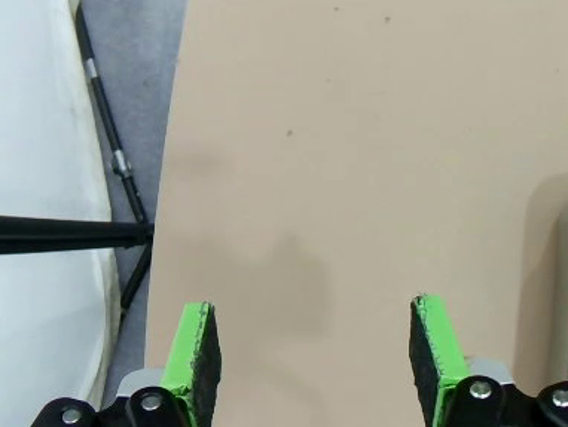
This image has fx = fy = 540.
Depth check: is the surface at <362, 329> in front of the surface at <85, 258> from the camera's point of view? Format: JSON
=> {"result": true}
Between the surface at <562, 420> and the surface at <46, 15>, which is at greater depth? Format: JSON
=> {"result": "surface at <46, 15>"}
the surface at <139, 30> further than 200 cm from cam
Format: JSON
=> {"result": false}
